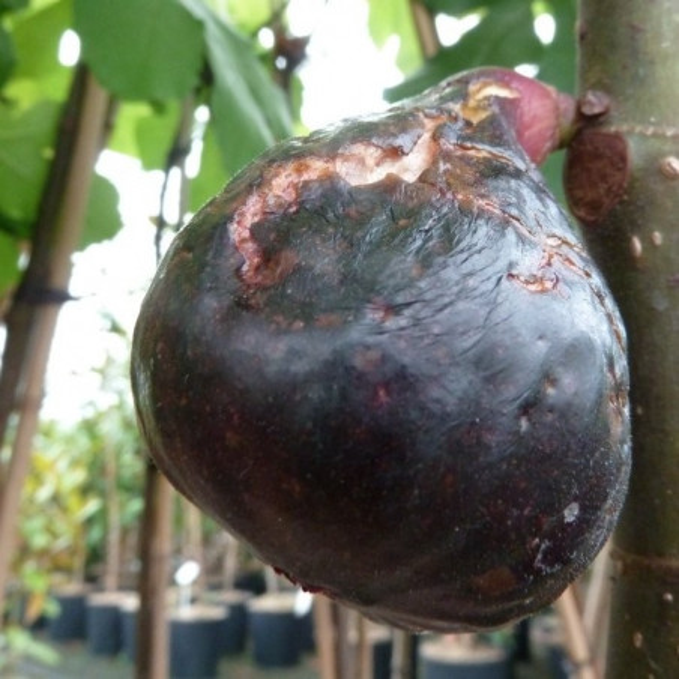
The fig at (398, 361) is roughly 0.050m across.
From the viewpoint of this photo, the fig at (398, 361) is 0.164m away.
